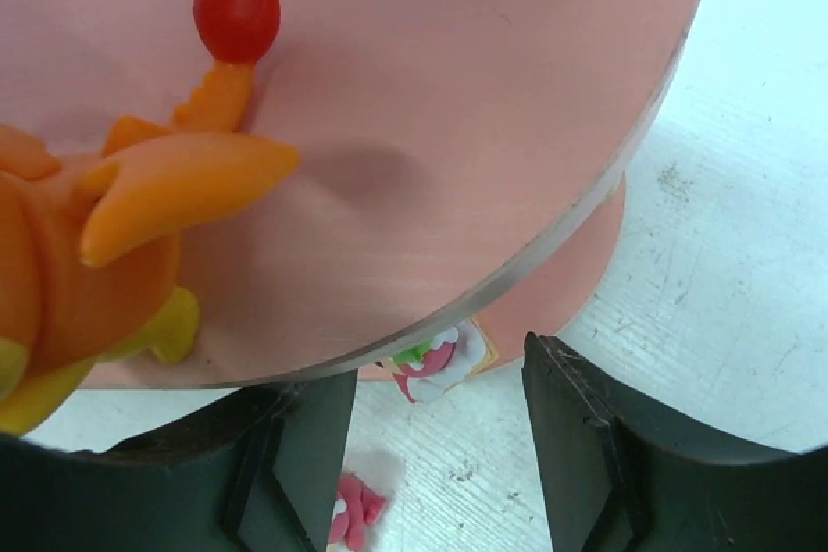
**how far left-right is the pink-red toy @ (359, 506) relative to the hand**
left by 35mm

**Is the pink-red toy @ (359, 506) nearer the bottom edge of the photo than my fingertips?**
yes

